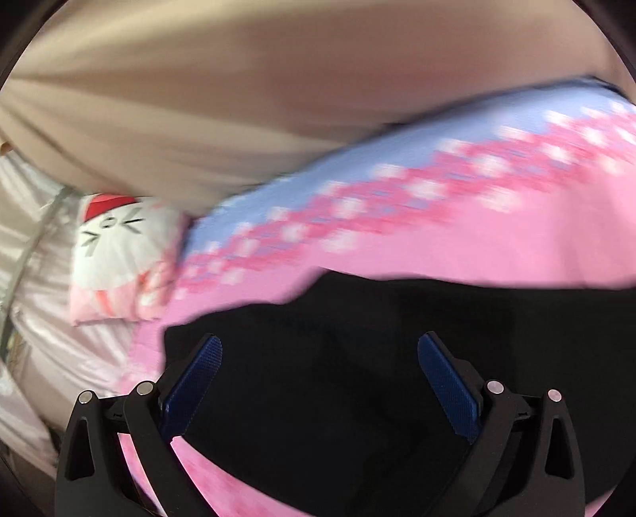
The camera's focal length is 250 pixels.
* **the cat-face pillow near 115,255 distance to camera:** 44 cm
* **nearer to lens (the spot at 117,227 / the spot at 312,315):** the spot at 312,315
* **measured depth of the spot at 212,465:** 22 cm
